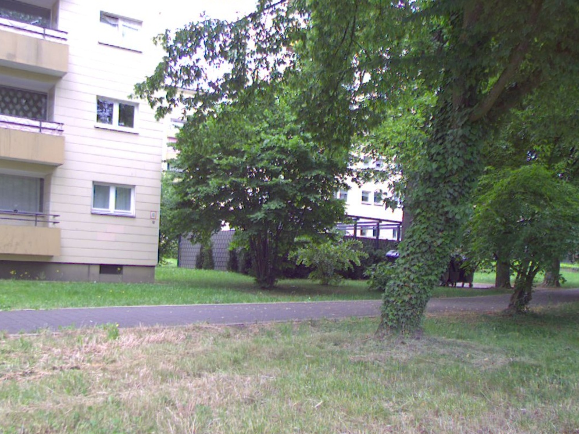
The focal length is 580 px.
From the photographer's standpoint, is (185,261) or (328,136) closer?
(328,136)

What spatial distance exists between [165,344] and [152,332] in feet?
5.04

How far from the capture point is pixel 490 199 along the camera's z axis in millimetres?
10178

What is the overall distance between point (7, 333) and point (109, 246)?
11.2 m

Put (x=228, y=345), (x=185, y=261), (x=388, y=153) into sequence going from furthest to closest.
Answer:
(x=185, y=261) → (x=388, y=153) → (x=228, y=345)

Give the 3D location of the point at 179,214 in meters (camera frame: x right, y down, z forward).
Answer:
(-3.40, -0.08, 17.52)

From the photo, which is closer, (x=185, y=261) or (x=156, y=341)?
(x=156, y=341)

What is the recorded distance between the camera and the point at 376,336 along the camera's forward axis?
26.3 feet

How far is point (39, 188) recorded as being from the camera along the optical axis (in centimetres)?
1977

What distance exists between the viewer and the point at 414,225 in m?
7.89

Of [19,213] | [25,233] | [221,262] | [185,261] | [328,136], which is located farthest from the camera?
[185,261]

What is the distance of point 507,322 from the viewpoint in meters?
11.2

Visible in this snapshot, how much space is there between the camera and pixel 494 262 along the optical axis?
11.1 m

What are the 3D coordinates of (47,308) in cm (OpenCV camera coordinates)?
(-435, 157, 990)

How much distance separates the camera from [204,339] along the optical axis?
733cm

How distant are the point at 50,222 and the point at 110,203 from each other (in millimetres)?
2014

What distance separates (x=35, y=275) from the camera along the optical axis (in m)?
16.6

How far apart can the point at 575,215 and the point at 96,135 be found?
1343 centimetres

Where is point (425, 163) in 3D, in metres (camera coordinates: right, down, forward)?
(1.66, -0.63, 7.47)

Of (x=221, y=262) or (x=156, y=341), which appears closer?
(x=156, y=341)

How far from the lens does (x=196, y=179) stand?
18685mm

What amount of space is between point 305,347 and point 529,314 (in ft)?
27.3

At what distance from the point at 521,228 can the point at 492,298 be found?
25.5 ft
